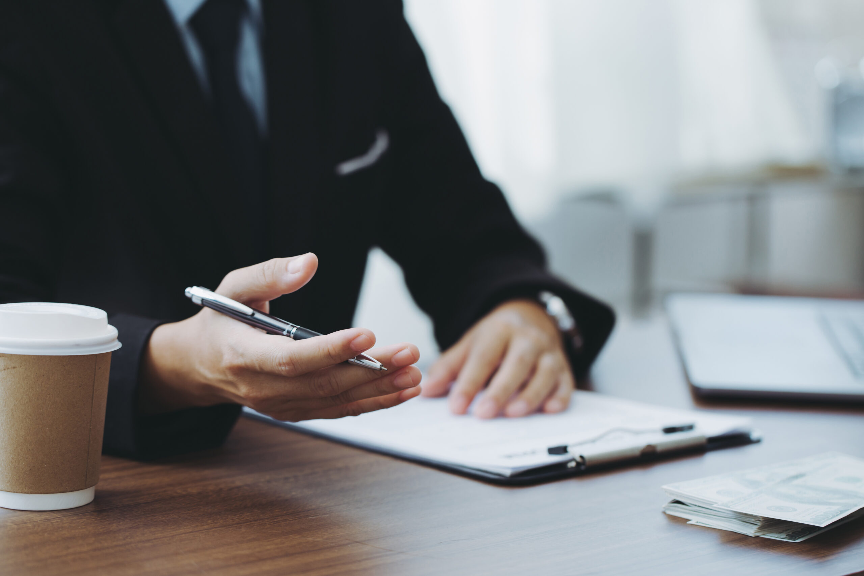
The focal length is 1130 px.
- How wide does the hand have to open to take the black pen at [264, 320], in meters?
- About 0.009 meters.
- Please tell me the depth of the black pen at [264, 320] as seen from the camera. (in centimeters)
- 62.6 centimeters, roughly.
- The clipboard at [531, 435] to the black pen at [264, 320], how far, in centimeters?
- Looks like 20.3 centimeters.
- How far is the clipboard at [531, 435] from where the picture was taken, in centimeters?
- Looks like 72.8 centimeters.
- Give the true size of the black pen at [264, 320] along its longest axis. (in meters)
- 0.120 meters or so.
